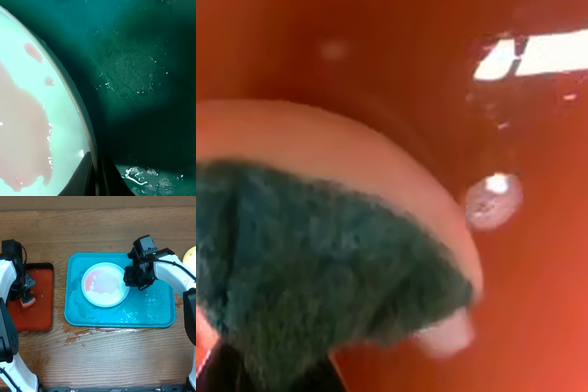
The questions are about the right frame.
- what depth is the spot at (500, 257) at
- Roughly 125 mm.
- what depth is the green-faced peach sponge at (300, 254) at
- Roughly 78 mm.
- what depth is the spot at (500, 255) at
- Roughly 125 mm.
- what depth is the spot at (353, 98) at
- Roughly 112 mm.
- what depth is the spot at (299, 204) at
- Roughly 78 mm.
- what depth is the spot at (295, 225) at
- Roughly 78 mm.
